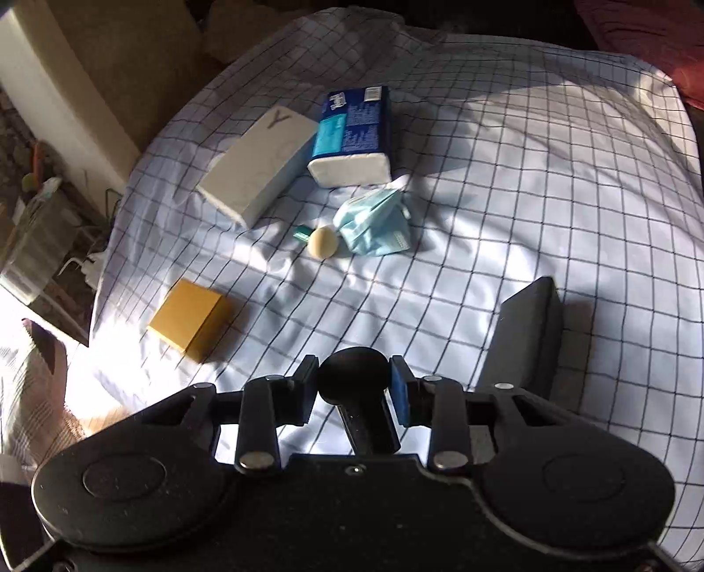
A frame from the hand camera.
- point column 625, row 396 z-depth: 200mm
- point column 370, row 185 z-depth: 420mm
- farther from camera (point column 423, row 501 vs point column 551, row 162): point column 551, row 162
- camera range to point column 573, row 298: 269mm
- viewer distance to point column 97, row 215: 665mm
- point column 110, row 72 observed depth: 409mm
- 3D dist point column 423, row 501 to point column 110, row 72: 769mm
